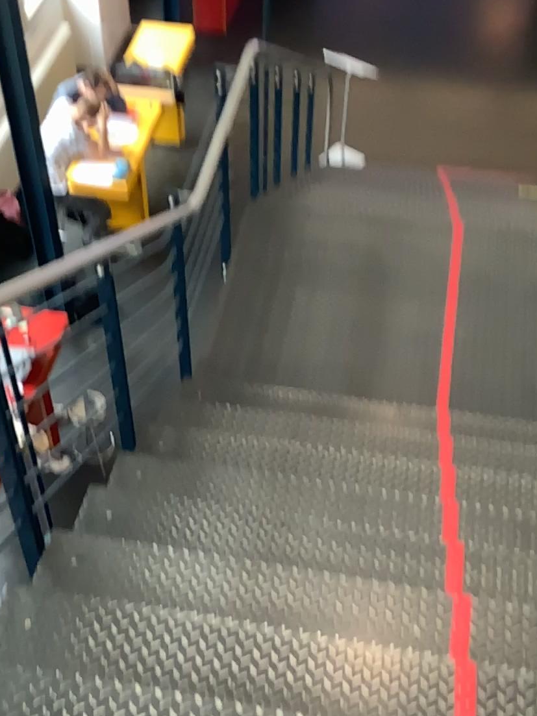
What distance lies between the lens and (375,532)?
3188 millimetres

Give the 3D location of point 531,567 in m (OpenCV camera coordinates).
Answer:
(0.79, 0.63, 3.06)

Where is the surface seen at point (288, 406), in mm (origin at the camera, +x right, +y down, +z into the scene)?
(85, 208, 4382)

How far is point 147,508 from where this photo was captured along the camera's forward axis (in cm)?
318

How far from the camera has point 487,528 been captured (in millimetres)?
3340

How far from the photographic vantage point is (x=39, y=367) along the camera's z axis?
278 cm

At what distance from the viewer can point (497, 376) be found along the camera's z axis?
4768mm

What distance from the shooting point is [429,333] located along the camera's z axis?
16.2ft

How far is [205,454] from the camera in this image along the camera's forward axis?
375 centimetres

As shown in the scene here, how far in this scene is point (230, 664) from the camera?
240cm

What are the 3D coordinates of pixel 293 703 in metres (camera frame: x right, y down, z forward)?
(0.06, 0.77, 2.26)

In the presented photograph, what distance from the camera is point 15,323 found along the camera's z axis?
2599 mm
